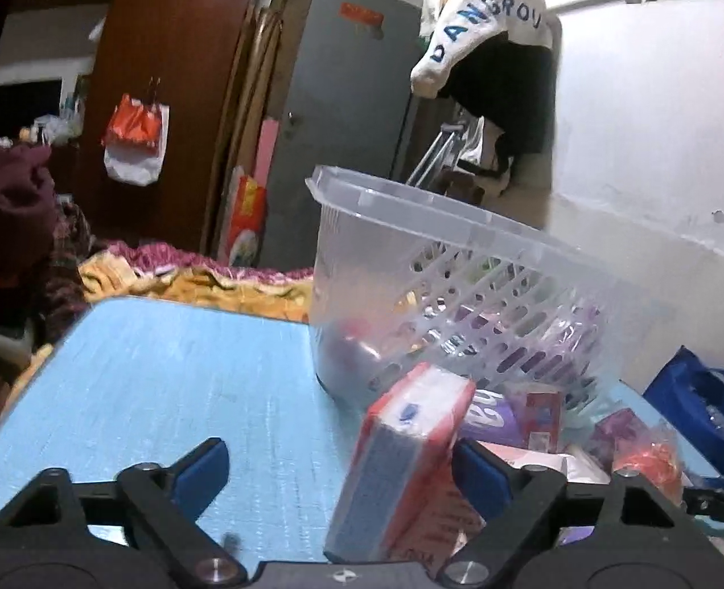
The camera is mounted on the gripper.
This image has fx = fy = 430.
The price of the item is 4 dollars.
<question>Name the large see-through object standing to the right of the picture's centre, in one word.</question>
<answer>Basket</answer>
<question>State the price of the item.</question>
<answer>4 dollars</answer>
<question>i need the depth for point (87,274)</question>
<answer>0.95 meters</answer>
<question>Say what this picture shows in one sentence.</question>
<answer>A gripper is close to a small box and other packages on a light blue surface in a cluttered room.</answer>
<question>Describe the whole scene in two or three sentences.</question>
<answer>A black gripper with blue pads reaches over a light blue surface, with a small red-and-white box standing near its right finger. Behind the box are a clear plastic basket and several colourful packages. In the background are a grey door, a brown wooden panel with bags hanging on it, and clothing hanging by a white wall.</answer>
